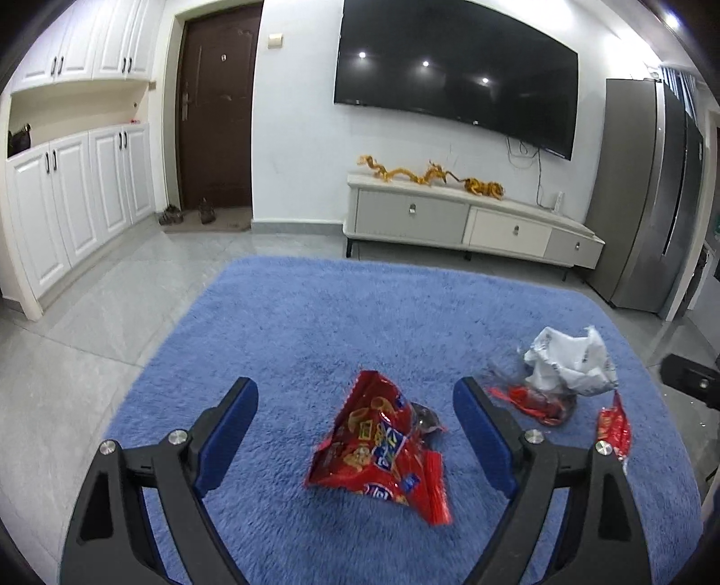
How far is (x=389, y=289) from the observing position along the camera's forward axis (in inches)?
12.10

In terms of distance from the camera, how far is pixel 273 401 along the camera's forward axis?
0.588ft

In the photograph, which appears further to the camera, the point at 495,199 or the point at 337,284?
the point at 495,199

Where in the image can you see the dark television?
[454, 68]

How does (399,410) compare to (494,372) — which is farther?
(494,372)

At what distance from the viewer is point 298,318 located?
0.257 m

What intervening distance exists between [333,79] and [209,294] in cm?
148.1

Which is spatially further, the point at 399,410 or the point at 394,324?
the point at 394,324

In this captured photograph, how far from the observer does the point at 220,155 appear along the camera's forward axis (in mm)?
1837

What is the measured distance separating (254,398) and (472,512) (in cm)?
13.7

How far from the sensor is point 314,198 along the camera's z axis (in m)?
1.544

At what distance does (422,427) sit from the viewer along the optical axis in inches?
5.88

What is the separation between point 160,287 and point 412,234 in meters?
1.325

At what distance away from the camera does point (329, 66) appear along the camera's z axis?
1088 mm

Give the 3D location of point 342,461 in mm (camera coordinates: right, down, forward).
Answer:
(-8, 85, 131)

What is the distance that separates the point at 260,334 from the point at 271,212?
1.543 meters

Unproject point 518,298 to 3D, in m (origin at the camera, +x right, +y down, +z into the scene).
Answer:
(0.211, -0.006, 0.315)

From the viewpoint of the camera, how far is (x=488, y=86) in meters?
1.067
